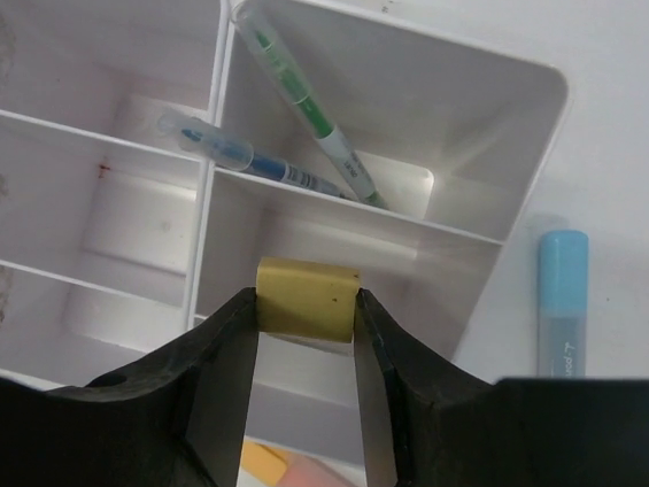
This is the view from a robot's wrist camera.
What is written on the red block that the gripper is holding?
The block between the gripper's fingers is yellow, not red, and no writing can be seen on it.
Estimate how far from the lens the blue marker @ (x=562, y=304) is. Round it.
About 9 in
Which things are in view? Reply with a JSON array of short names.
["divided white organizer", "green marker", "blue marker in the organizer", "light blue capped marker on the table", "yellow block", "black gripper fingers", "orange object", "pink object", "white table surface"]
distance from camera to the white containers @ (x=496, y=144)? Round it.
About 6 in
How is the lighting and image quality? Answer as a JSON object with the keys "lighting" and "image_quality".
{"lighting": "dim and soft, with shaded compartments", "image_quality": "slightly soft but the main objects are clear"}
